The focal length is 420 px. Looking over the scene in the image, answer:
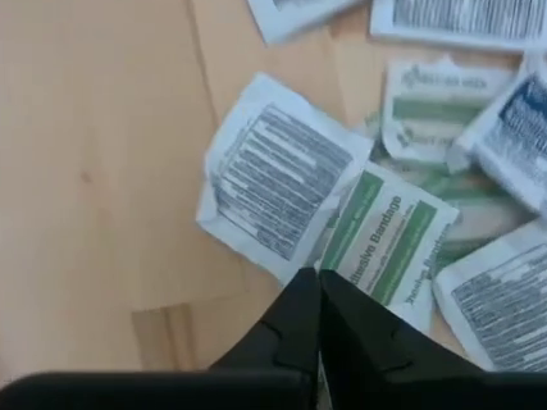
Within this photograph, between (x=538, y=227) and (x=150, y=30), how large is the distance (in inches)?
5.48

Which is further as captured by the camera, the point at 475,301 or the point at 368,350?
the point at 475,301

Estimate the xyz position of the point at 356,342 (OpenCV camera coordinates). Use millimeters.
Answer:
(14, 23, 69)

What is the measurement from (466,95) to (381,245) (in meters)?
0.054

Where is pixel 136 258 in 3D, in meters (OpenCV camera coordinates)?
(-0.046, 0.018, 0.140)

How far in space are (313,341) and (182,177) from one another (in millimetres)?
86

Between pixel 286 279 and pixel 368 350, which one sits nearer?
pixel 368 350

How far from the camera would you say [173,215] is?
139 mm

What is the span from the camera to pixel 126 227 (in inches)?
5.52

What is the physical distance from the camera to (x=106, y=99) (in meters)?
0.139

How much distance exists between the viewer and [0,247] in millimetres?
144

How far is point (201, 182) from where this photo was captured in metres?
0.138

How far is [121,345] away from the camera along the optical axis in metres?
0.142

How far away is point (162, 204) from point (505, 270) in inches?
4.44

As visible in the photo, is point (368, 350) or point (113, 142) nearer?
point (368, 350)

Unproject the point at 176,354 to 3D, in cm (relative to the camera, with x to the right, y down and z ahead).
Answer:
(-3.3, 5.1, 14.1)

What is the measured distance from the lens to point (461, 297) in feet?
0.431

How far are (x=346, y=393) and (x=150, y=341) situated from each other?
86mm

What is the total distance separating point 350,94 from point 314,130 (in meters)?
0.016

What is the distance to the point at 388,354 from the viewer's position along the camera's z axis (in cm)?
6.2

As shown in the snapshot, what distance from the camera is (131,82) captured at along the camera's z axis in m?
0.138
